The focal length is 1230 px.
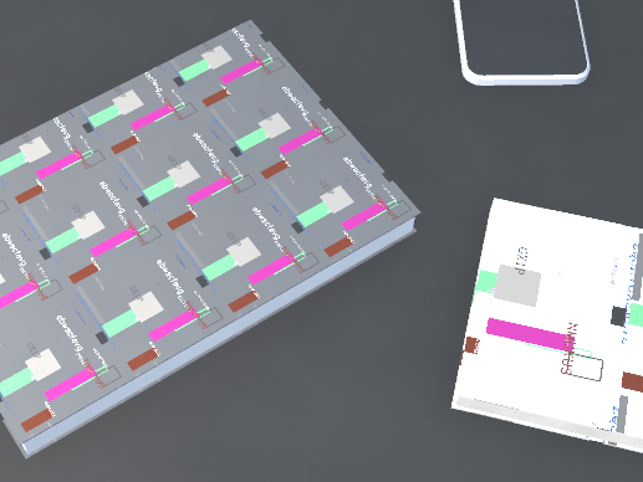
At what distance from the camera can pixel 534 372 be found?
23.89 inches

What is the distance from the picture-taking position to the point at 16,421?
0.575 meters

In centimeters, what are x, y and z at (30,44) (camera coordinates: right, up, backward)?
(-17.2, 11.7, -72.5)

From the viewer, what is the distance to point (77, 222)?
63.7 cm

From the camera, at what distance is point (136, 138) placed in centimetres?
66.7

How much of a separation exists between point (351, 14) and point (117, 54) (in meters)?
0.142

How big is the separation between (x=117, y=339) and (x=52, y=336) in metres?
0.032

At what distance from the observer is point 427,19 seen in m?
0.747

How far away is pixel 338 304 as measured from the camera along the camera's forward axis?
2.098 feet

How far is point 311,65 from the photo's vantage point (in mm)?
725

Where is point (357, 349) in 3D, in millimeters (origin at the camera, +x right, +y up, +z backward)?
(18, -55, -626)

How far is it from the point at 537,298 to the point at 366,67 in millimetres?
182

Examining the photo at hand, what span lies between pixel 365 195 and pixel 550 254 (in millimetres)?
100

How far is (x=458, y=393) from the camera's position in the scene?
0.599 m

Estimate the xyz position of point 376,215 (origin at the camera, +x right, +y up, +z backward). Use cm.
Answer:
(2.8, 1.3, -64.7)

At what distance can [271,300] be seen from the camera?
623mm
